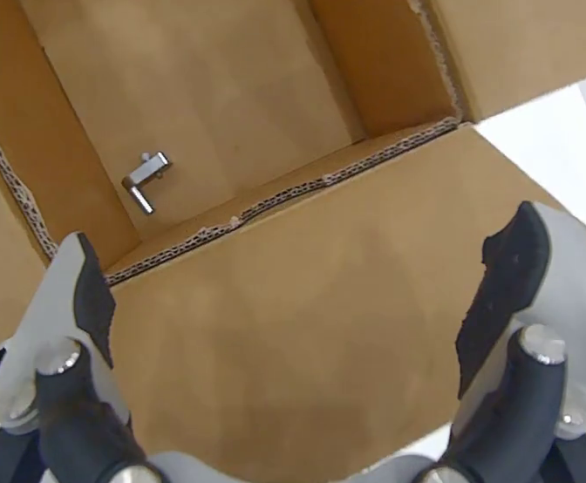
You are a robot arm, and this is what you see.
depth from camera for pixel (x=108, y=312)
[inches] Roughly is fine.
4in.
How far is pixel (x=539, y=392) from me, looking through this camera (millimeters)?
68mm.
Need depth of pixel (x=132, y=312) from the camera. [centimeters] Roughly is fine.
20cm.
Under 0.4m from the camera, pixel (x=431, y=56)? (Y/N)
Y.
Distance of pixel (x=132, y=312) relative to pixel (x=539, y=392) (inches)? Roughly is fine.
7in.
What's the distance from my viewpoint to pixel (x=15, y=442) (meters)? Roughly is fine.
0.08m.
